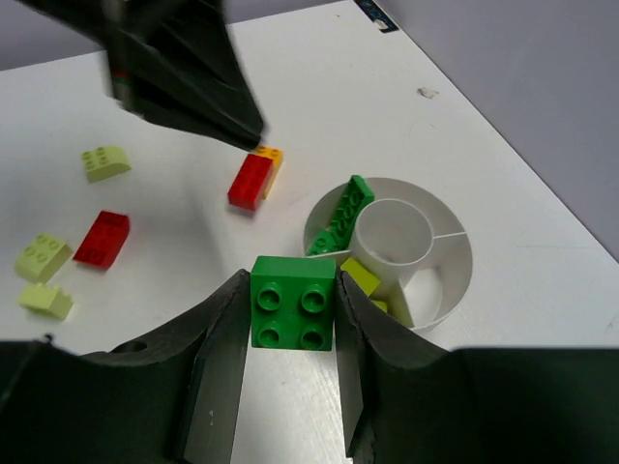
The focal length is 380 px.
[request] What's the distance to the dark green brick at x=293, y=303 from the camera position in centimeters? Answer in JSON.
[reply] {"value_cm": 13.9}
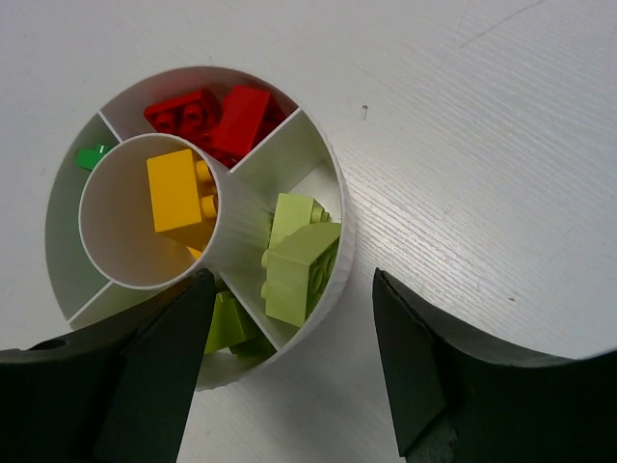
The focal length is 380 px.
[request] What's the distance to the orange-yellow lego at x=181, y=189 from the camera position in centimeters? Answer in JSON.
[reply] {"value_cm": 14.7}
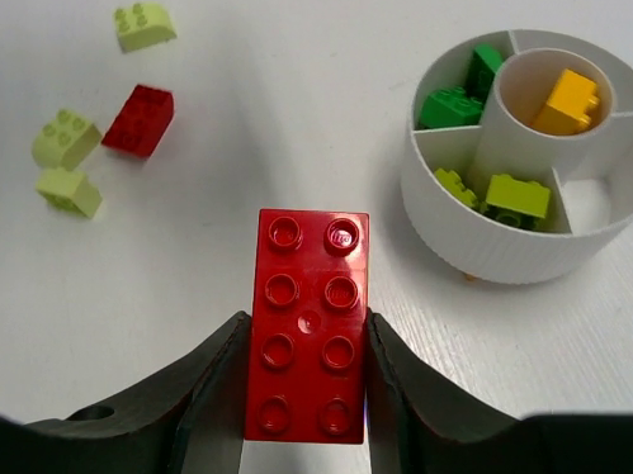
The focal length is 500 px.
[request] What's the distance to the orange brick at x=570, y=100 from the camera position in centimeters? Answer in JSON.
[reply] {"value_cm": 26.6}
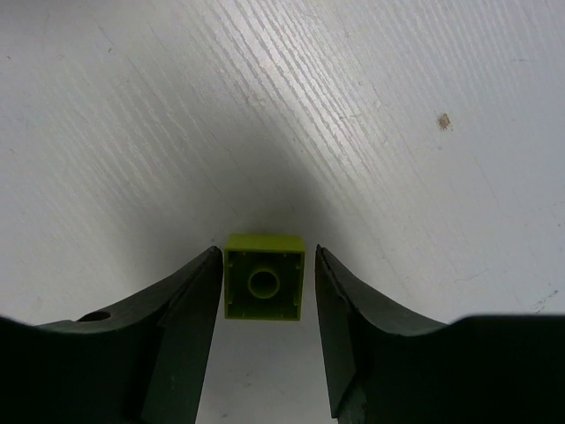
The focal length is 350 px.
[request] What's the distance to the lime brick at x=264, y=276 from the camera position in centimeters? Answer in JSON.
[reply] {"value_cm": 14.2}
